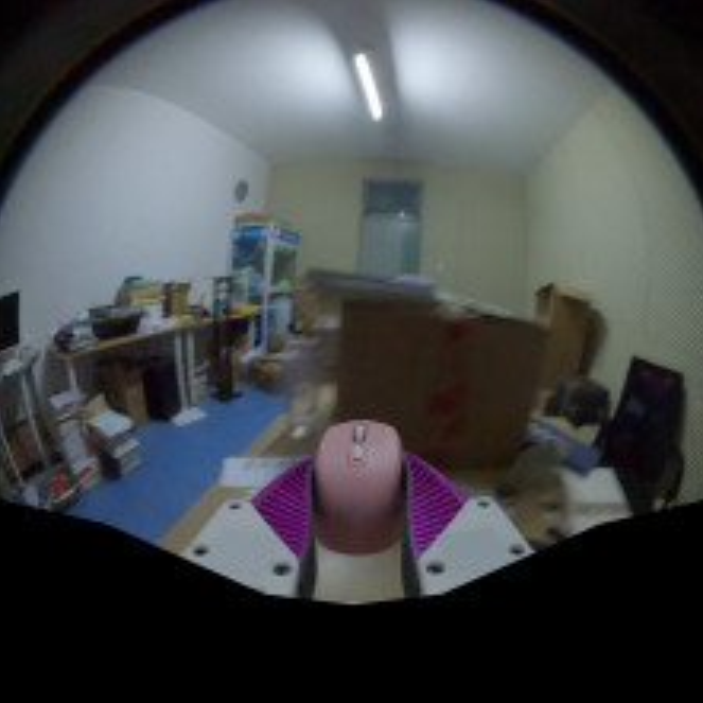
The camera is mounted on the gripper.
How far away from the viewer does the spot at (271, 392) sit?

around 2.64 m

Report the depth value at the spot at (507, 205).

around 3.12 m

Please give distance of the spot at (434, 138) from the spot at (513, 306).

around 2.52 m

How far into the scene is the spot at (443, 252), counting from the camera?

around 3.47 m

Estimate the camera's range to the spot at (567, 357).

around 1.68 m

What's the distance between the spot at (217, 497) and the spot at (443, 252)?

around 3.77 m

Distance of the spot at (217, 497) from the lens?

around 0.38 m

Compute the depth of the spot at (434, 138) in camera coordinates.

around 2.65 m

